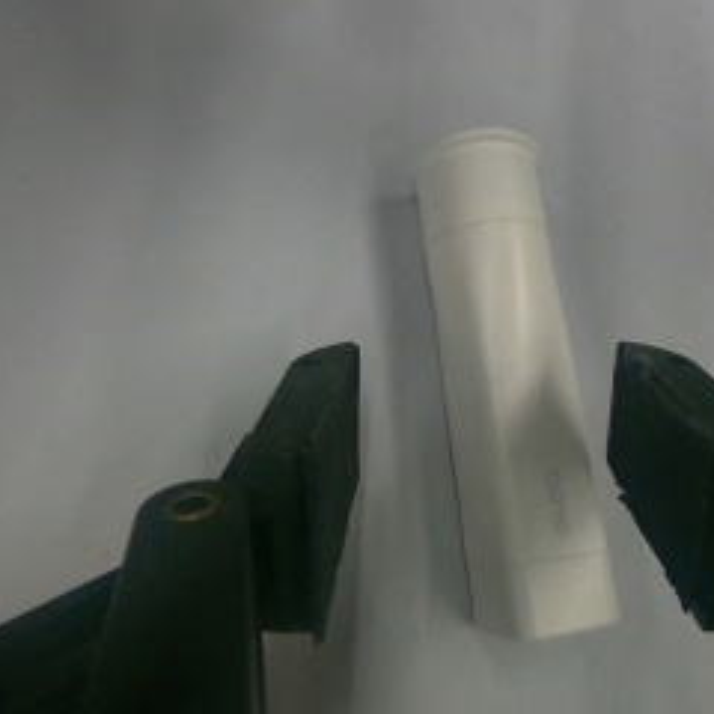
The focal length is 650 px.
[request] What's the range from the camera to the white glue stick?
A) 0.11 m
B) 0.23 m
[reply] A)
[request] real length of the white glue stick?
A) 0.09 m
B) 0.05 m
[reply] A)
